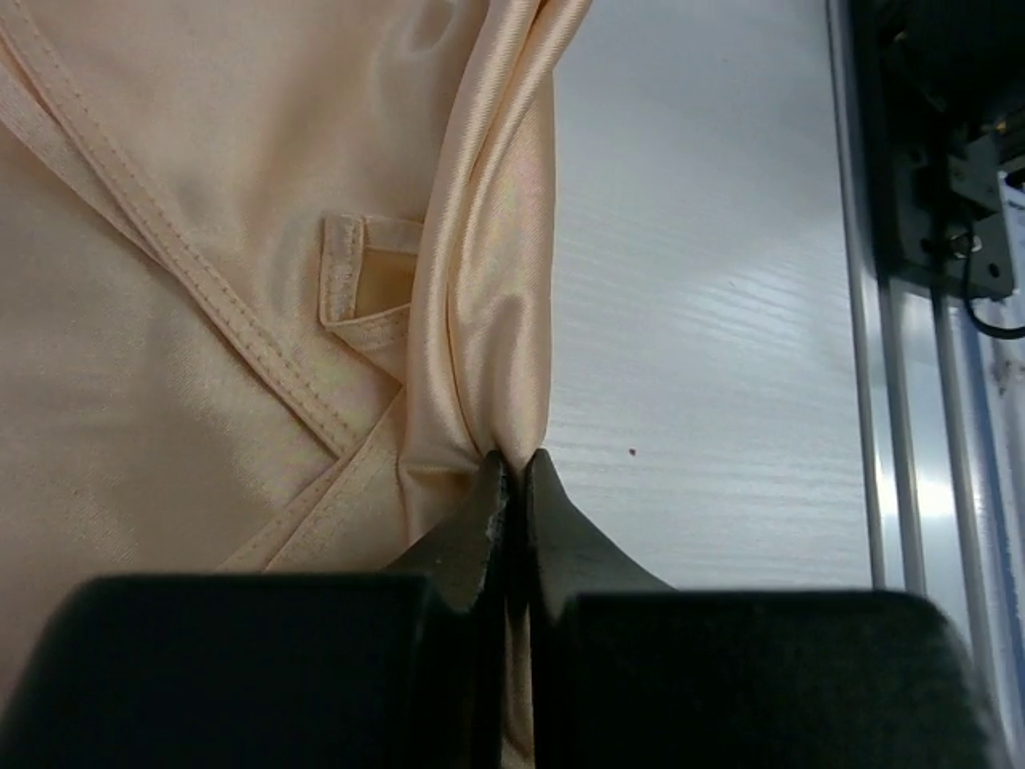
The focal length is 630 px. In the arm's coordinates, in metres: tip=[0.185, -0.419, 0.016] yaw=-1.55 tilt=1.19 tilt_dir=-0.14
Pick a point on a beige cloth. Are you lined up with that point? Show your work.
Beige cloth: pixel (241, 180)
Spot straight below the gripper: (514, 465)
Error right in the picture ≈ -0.068 m
Error up in the picture ≈ 0.065 m
Picture right, in the arm's axes = (cos(yaw), sin(yaw)) = (cos(-1.55), sin(-1.55)) = (0.021, -1.000)
Picture up, in the arm's axes = (-sin(yaw), cos(yaw)) = (1.000, 0.021)
Move = error right × picture right + error up × picture up = -0.068 × (0.021, -1.000) + 0.065 × (1.000, 0.021) = (0.064, 0.069) m
New position = tip + move = (0.185, -0.419) + (0.064, 0.069) = (0.249, -0.350) m
Distance to move = √(0.064² + 0.069²) = 0.094 m
Lined up (within 0.02 m)? 0.094 ≥ 0.02, so no
